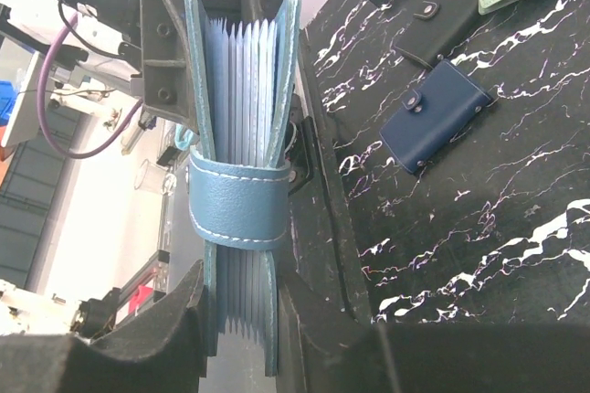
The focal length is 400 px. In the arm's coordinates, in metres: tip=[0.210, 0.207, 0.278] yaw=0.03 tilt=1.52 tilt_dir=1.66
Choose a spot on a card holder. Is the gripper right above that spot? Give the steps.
Card holder: at (440, 105)
Spot straight below the gripper: (533, 368)
Error right in the image: about 0.023 m, after correcting for the viewing angle (in raw pixels, the point is left of the landing spot)
Error up in the image: about 0.250 m
Image right, in the arm's axes = (cos(yaw), sin(yaw)) = (cos(0.03), sin(0.03)) = (1.000, 0.030)
Image up, in the arm's axes = (-sin(yaw), cos(yaw)) = (-0.030, 1.000)
Move = error right * image right + error up * image up = 0.023 * (1.000, 0.030) + 0.250 * (-0.030, 1.000) = (0.015, 0.251) m
Target = tip + move = (0.210, 0.207) + (0.015, 0.251) = (0.225, 0.458) m
Length of the move = sqrt(0.015^2 + 0.251^2) = 0.251 m
Lined up (within 0.02 m)? 0.251 >= 0.02, so no
